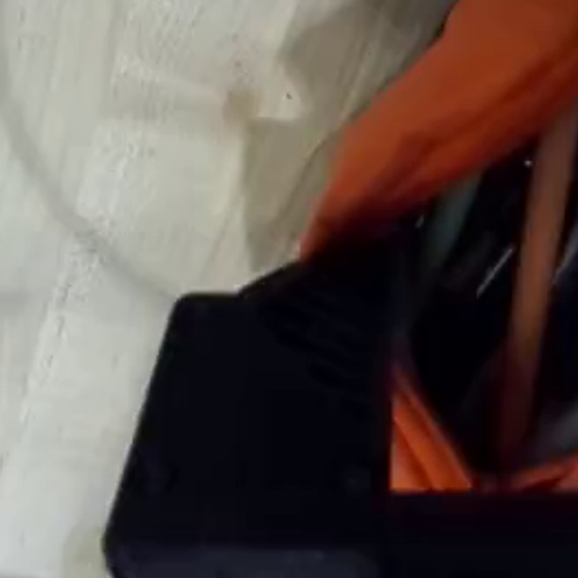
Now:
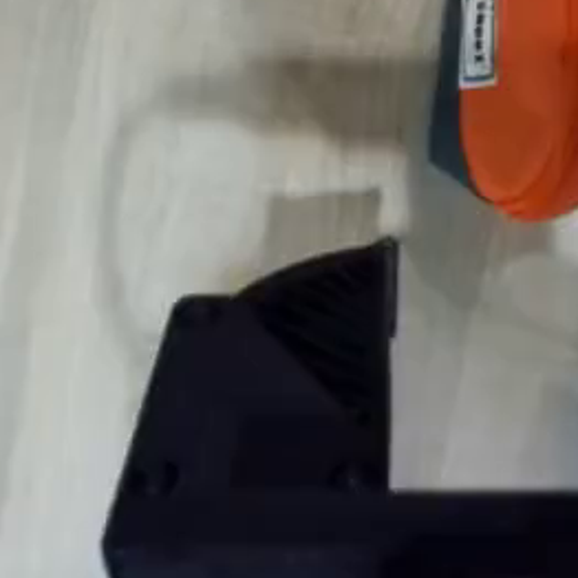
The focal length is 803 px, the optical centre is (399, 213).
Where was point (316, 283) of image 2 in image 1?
on the gripper
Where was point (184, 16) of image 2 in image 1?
[35, 246]
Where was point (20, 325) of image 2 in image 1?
out of view
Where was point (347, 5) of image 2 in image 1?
[248, 260]
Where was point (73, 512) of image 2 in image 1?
out of view
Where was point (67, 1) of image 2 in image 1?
out of view
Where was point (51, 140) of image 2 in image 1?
out of view
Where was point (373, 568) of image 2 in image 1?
on the gripper
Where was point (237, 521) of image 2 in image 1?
on the gripper
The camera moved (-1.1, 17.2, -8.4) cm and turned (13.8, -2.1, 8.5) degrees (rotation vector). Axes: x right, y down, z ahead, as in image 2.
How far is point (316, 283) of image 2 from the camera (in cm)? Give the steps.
Match in image 1: it moves with the camera, so can't triangulate
Estimated depth ≈ 17.5 cm
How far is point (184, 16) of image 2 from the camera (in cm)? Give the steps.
Match in image 1: (35, 246)
Lens distortion: small
Without the rotation = (35, 246) rotated by (-13.8, 2.1, -8.5) degrees = (77, 497)
Parallax in y = 497 - 16 = 481 px
Pixels from centre = 497 - 213 = 284 px
Depth = (focal length * move down - pixels from centre * move ahead) / parallax = (803 * 17.2 - 284 * (-8.4)) / 481 = (13811.6 - (-2385.6)) / 481 = 16197.2 / 481 = 33.7 cm
